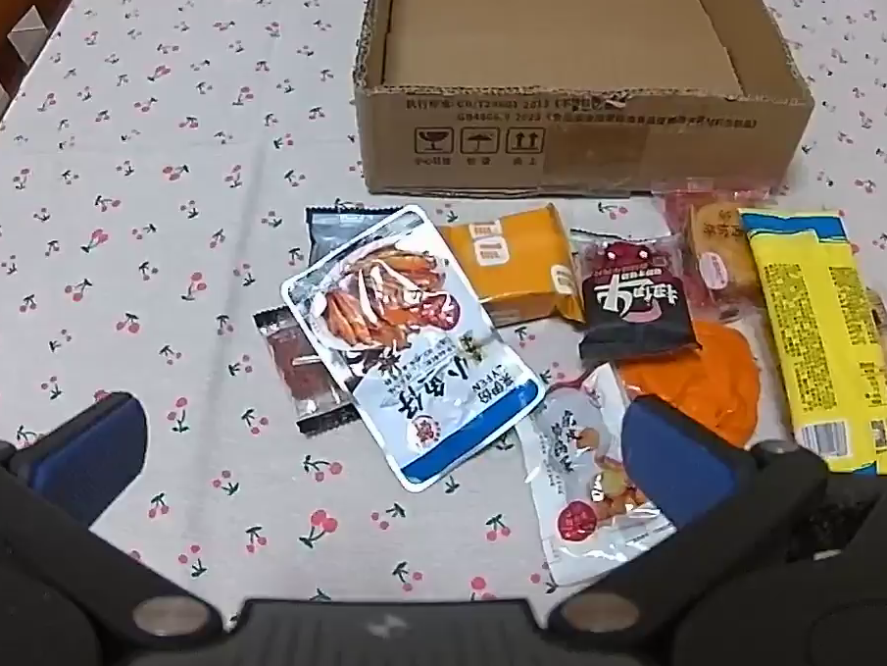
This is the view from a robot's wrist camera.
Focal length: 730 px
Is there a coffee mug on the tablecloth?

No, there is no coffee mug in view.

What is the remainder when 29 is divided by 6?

The remainder is 5.

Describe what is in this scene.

Several colourful packaged snacks lie in a loose pile on a tablecloth with a cherry pattern. An open cardboard box sits behind them, and the two blue-padded fingers of a gripper reach in from the bottom of the view.

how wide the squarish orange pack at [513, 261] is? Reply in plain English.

Side to side, the width of the squarish orange pack at [513, 261] is about 5.3 centimetres.

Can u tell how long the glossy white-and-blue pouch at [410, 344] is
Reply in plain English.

In real life, the glossy white-and-blue pouch at [410, 344] is about 11.6 centimetres long.

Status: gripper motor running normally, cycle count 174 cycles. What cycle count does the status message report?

The status message reports 174 cycles.

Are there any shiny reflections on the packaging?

Yes, the light makes bright glints on some of the plastic wrappers.

